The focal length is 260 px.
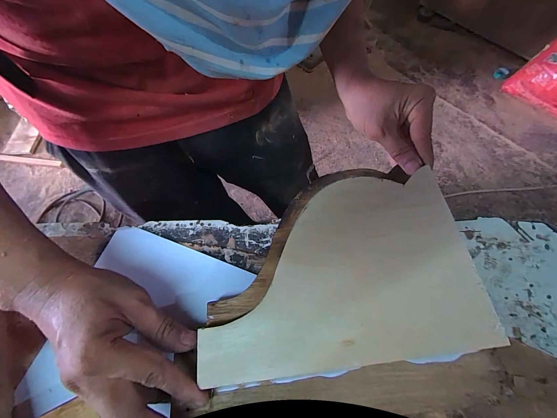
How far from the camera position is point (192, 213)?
0.602 meters

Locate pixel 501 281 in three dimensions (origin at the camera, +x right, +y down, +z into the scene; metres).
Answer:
(0.219, 0.071, 0.254)

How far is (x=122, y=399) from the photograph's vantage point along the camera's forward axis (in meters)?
0.186

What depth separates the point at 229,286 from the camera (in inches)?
10.67

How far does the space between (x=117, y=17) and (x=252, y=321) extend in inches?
11.00

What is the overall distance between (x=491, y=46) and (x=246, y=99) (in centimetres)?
168.5

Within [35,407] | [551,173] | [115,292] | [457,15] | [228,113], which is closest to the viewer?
[115,292]

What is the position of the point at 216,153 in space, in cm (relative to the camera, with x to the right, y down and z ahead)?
(-11.4, -10.1, 47.3)

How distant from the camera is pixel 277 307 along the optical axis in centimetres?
21.7

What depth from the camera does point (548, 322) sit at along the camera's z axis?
9.25 inches

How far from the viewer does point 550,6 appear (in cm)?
108.8

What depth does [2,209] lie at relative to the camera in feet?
0.665

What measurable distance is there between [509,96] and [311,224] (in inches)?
66.62

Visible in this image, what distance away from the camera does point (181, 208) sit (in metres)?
0.583

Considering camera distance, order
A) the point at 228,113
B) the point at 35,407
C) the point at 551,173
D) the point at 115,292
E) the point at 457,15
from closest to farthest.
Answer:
the point at 115,292
the point at 35,407
the point at 228,113
the point at 551,173
the point at 457,15

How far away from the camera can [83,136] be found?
36.7cm

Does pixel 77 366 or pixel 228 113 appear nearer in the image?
pixel 77 366

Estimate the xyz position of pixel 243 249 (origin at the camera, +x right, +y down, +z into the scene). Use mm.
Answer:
(-39, 46, 293)

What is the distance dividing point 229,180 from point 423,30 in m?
1.700

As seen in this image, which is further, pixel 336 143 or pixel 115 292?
pixel 336 143

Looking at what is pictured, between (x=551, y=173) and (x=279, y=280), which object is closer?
(x=279, y=280)

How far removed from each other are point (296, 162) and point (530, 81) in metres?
1.406

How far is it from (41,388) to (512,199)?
1468mm
